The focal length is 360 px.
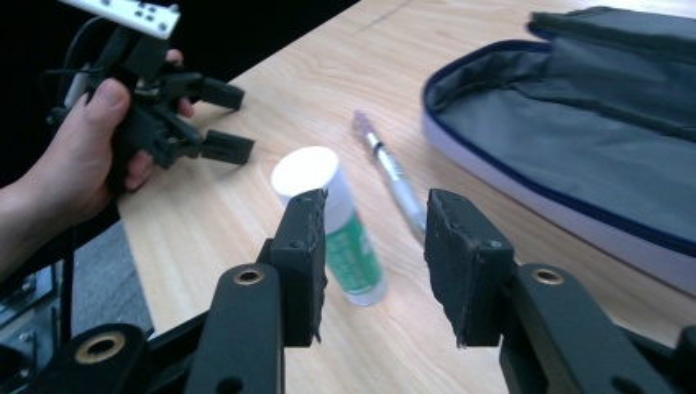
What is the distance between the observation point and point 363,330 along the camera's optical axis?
0.610 feet

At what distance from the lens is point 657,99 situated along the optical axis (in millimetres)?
203

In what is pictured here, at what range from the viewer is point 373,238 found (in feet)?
0.73

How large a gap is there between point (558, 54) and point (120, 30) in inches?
12.03

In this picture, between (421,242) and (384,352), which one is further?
(421,242)

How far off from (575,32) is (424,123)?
4.57 inches

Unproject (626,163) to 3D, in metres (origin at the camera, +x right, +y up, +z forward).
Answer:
(0.155, 0.019, 0.197)

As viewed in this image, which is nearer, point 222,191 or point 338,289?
point 338,289

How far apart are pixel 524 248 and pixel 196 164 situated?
0.930 feet

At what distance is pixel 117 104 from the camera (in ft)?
0.84

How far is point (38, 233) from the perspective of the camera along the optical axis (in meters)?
0.28

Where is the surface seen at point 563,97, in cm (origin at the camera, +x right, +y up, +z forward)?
(14.5, 6.6, 23.7)

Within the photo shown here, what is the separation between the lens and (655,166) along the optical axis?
19.1 cm

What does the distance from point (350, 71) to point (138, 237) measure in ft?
0.81

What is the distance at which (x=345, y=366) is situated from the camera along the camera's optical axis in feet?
0.58

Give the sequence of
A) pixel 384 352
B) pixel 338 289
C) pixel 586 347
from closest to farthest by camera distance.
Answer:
pixel 586 347 < pixel 384 352 < pixel 338 289

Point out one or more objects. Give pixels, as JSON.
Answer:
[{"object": "glue stick", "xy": [332, 229]}]

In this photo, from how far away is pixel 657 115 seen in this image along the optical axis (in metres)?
0.20
